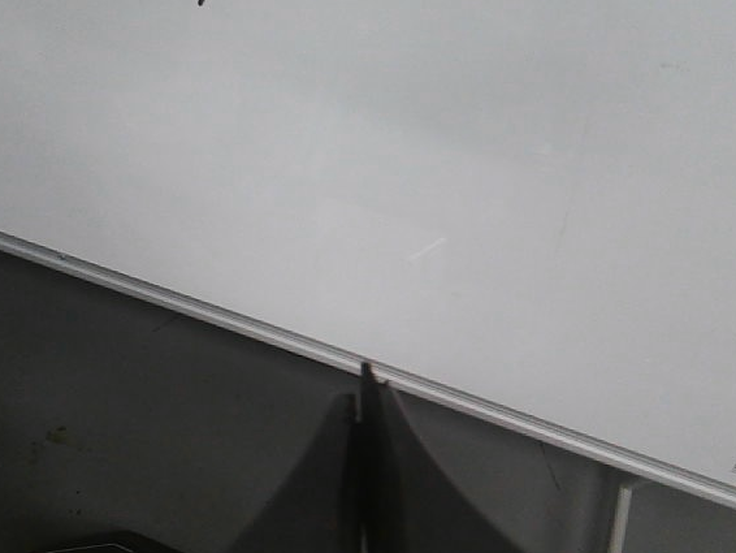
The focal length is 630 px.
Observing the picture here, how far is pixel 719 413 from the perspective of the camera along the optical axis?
15.31 inches

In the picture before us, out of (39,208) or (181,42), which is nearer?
(181,42)

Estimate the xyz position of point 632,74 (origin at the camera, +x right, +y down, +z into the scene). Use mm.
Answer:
(130, -99, 314)

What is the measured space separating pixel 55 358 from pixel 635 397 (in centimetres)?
91.5

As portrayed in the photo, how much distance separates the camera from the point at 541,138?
342mm

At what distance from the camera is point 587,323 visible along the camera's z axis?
386 mm

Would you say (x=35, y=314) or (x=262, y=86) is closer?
(x=262, y=86)

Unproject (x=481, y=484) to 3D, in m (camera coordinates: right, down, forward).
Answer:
(0.174, 0.317, 0.983)

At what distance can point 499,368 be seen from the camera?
42.1 cm

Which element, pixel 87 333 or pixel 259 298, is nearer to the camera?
pixel 259 298

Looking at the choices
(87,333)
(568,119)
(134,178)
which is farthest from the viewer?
(87,333)

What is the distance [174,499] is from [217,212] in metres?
0.662

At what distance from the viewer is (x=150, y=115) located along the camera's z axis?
1.367ft

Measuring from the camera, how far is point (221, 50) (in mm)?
378

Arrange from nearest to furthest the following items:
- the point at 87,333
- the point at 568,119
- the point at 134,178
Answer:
the point at 568,119 < the point at 134,178 < the point at 87,333

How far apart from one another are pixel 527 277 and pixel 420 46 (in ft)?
0.485

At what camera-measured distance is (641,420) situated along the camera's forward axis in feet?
1.341

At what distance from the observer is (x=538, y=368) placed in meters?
0.412

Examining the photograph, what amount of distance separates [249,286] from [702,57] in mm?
311

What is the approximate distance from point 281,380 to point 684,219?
767mm

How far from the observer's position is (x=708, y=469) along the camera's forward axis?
1.350ft

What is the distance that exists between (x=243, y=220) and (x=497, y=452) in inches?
27.66

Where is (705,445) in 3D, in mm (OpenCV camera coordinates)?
(210, 105, 404)
